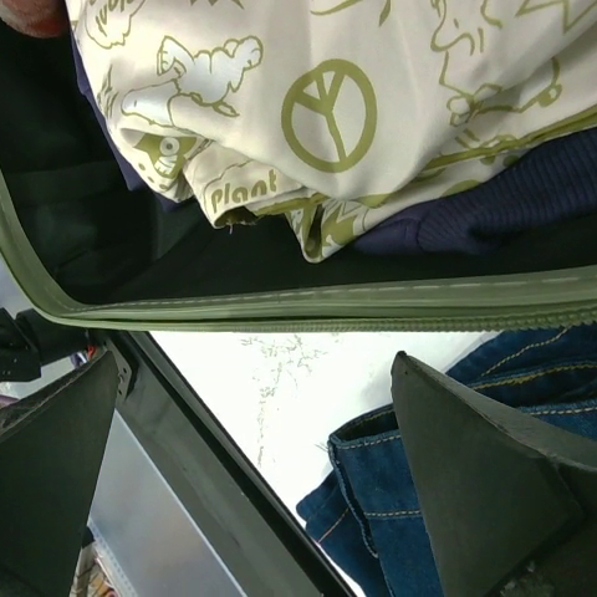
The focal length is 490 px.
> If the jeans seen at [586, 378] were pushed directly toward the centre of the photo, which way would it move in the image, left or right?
left
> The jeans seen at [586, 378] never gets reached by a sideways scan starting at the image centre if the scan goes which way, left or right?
left
